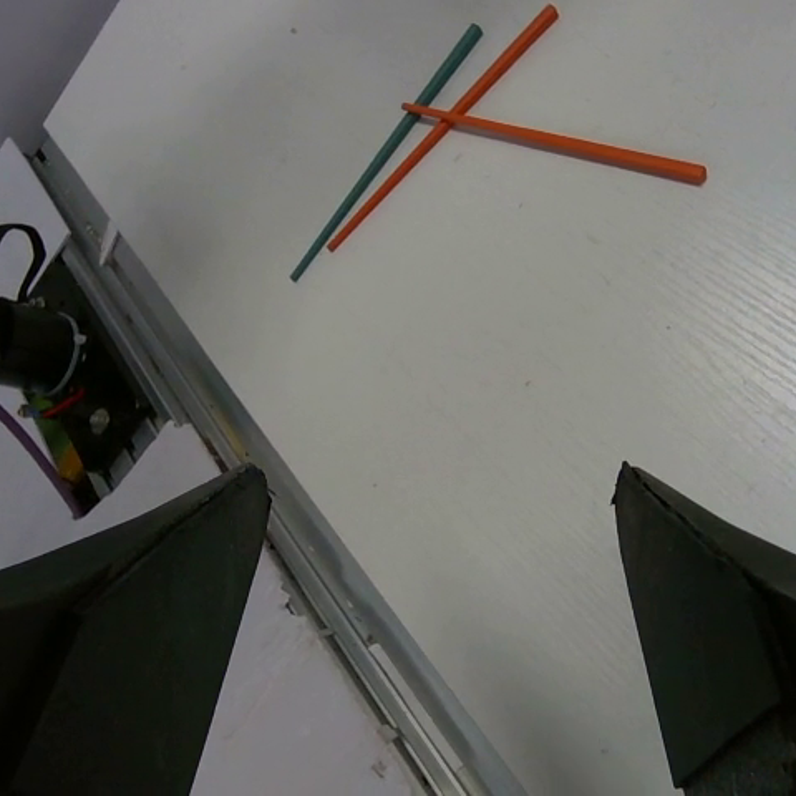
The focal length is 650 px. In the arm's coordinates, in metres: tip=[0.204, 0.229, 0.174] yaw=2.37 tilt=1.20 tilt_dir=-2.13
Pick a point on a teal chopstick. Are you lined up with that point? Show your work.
Teal chopstick: pixel (473, 33)
Spot straight below the gripper: (624, 530)
Offset right in the picture ≈ -0.070 m
Offset up in the picture ≈ 0.288 m
Picture right, in the arm's axes = (cos(yaw), sin(yaw)) = (cos(2.37), sin(2.37)) = (-0.717, 0.697)
Picture up, in the arm's axes = (-sin(yaw), cos(yaw)) = (-0.697, -0.717)
Move = offset right * picture right + offset up * picture up = -0.070 * (-0.717, 0.697) + 0.288 * (-0.697, -0.717) = (-0.151, -0.255) m
New position = tip + move = (0.204, 0.229) + (-0.151, -0.255) = (0.053, -0.026) m
Length of the move = sqrt((-0.151)^2 + (-0.255)^2) = 0.296 m
Lined up (within 0.02 m)? 0.296 >= 0.02, so no
